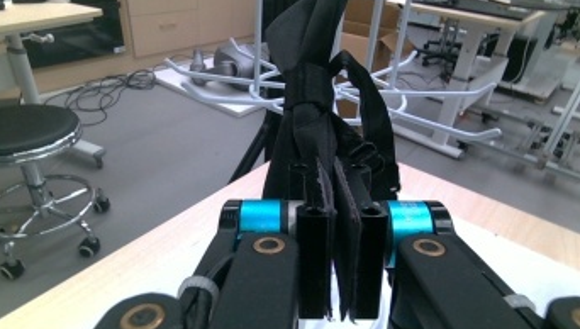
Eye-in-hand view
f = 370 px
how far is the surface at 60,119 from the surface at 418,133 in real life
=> Somewhere around 1.73m.
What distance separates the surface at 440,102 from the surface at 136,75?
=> I'd say 2.10m.
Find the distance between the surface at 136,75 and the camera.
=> That's 2.52m.
